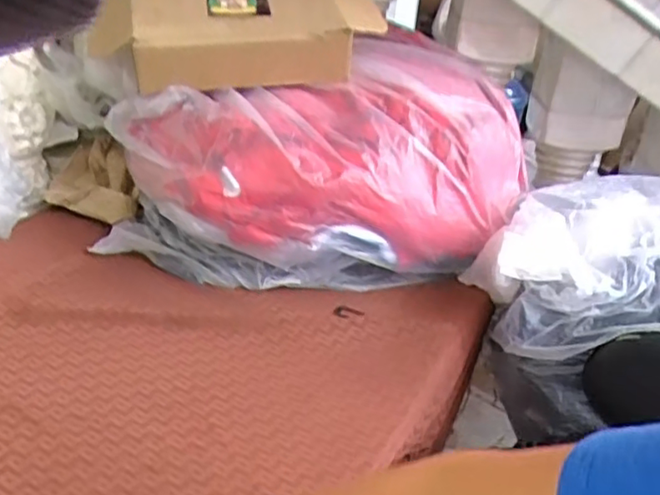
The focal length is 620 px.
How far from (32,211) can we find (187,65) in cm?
34.7

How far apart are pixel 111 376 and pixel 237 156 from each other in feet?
0.905

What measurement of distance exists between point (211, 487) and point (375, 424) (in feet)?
0.573

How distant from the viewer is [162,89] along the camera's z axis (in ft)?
2.538

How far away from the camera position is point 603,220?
2.590ft

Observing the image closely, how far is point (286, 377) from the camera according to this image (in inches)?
26.73

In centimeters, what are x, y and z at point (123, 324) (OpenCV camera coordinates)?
(-24.4, 9.1, 73.1)

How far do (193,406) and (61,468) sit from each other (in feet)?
0.438

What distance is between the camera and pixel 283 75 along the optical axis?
81.0 centimetres

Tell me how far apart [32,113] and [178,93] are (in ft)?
0.836

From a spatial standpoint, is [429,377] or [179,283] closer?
[429,377]

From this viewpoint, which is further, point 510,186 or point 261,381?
point 510,186

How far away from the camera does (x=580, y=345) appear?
69.4 centimetres

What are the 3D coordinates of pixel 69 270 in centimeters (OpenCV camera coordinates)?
(-32.8, 2.9, 77.8)

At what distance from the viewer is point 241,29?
2.575 feet

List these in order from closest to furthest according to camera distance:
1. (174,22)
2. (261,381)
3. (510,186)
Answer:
(261,381) < (174,22) < (510,186)

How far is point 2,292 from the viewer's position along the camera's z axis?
73.7 centimetres

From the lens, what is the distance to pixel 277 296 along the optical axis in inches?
30.13

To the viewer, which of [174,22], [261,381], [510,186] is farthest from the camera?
[510,186]

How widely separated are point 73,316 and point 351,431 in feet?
1.174

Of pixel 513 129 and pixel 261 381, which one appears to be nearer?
pixel 261 381

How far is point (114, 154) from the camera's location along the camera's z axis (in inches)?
37.34

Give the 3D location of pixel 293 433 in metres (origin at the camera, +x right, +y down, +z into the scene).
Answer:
(-0.036, 0.184, 0.612)
